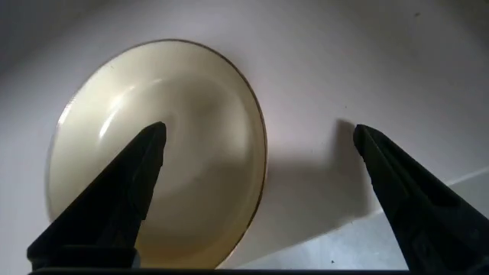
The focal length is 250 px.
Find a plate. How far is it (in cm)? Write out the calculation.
Location: (169, 82)
Edge pixels: (71, 101), (258, 201)
Apparent span = √((258 - 71)² + (201 - 101)²) = 212 px
Real span ≈ 14.4 cm
Distance from the camera = focal length × real span / apparent span = 250 × 14.4 / 212 = 17.0 cm
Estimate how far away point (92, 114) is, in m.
0.180
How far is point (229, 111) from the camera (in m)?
0.164
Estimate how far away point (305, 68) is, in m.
0.162
